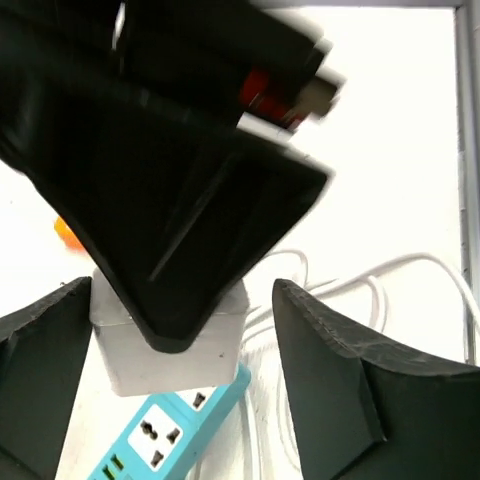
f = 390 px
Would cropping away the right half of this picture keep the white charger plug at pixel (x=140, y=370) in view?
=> Yes
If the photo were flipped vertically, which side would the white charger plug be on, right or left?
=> Left
